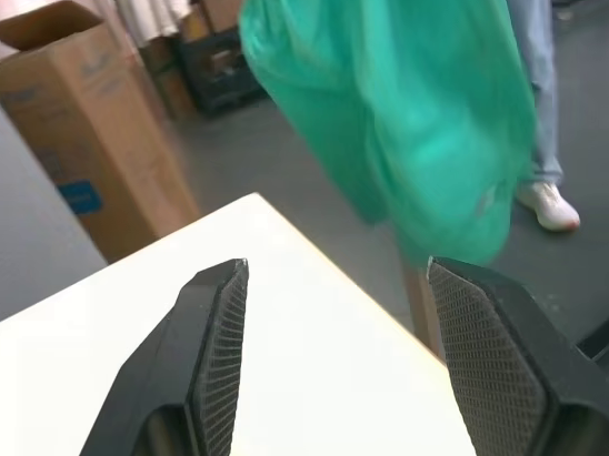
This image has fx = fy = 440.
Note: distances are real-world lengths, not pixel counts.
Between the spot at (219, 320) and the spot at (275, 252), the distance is 302 mm.
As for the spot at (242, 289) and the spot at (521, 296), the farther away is the spot at (242, 289).
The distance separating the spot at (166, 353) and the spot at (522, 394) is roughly 53 mm.
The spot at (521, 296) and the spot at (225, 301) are 51 mm apart.
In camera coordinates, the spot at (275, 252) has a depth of 376 mm.
